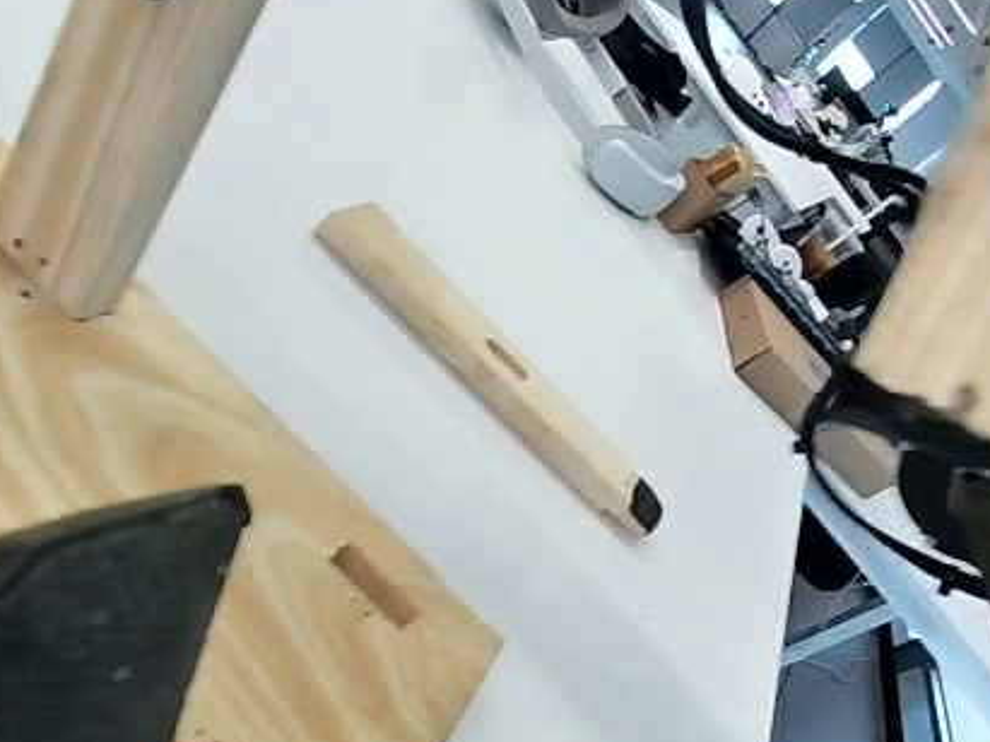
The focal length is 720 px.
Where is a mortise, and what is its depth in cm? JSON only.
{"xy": [355, 564], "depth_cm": 23.0}
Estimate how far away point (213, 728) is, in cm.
17.3
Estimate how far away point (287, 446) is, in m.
0.232
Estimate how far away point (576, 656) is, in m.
0.316
